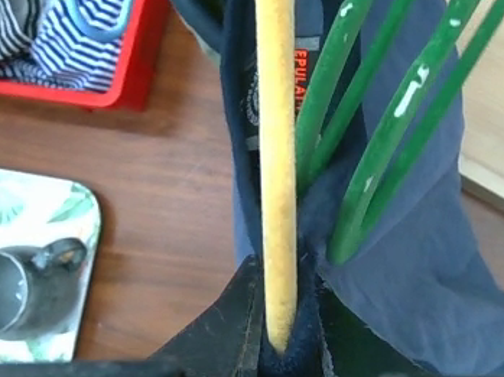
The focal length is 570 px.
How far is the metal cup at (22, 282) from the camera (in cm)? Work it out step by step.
Real size ≈ 9.4 cm
Edge pixels: (17, 247), (31, 339)
Size in pixels = √((31 − 17)² + (339 − 247)²) = 93 px
Depth = focal length × real size ÷ size in pixels = 570 × 9.4 ÷ 93 = 57.6 cm
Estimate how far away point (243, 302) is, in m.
0.105
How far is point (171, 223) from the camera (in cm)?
60.5
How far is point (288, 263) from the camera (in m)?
0.104
